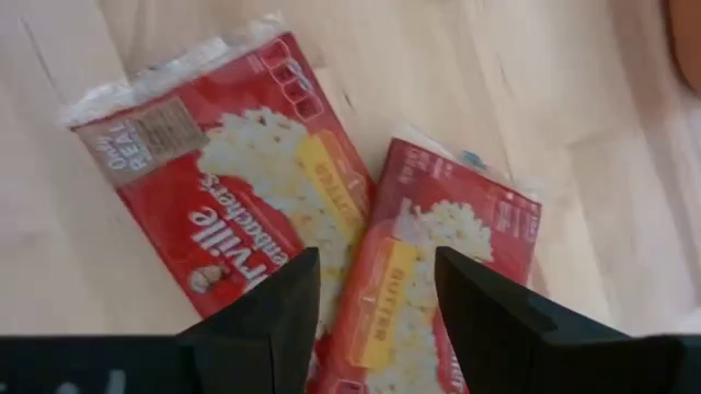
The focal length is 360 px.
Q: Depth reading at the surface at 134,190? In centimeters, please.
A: Approx. 14.9 cm.
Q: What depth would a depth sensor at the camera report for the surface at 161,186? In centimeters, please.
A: Approx. 15.3 cm.
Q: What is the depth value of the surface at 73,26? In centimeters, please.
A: Approx. 15.8 cm.
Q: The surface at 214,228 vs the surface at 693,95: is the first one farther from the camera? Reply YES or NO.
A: NO.
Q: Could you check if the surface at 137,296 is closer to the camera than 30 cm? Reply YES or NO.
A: YES.
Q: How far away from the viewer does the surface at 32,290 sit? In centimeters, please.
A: Approx. 15.5 cm.
